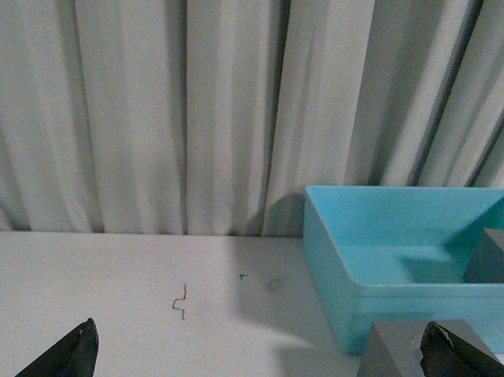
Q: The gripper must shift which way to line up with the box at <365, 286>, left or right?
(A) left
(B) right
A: (B) right
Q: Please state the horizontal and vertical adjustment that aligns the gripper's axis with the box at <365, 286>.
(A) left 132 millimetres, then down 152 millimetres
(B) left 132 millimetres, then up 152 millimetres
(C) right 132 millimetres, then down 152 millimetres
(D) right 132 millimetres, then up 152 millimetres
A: (C) right 132 millimetres, then down 152 millimetres
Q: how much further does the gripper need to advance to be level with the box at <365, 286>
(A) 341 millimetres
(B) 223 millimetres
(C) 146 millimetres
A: (B) 223 millimetres
